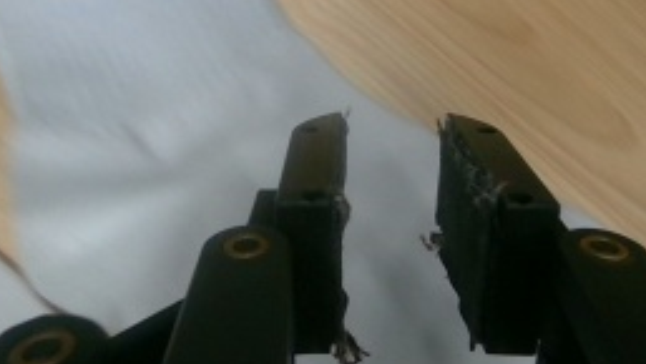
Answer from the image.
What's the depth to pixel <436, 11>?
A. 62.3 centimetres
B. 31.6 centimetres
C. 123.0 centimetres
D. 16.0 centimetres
D
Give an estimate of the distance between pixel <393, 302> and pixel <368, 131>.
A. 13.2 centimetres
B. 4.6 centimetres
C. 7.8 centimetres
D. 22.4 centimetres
B
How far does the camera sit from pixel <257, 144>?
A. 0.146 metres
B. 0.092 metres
A
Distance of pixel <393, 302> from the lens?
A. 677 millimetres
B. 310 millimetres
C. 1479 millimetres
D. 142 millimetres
D
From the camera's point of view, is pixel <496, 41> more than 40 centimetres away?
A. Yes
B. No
B
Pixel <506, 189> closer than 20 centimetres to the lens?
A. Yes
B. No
A
